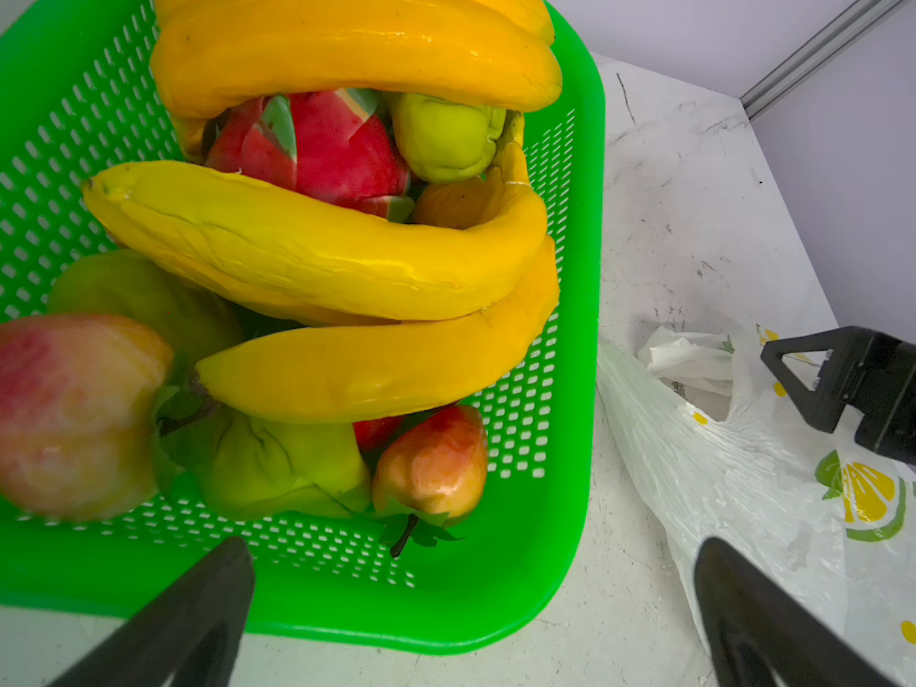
**Question:** Will moving the gripper forward by 200mm overshoot the white plastic bag near (827, 513) at the fingertips? Answer yes or no.
**Answer:** Yes

**Question:** Which way must the white plastic bag near (827, 513) move, left or right in the image, to line up with the gripper?
**Answer:** Left

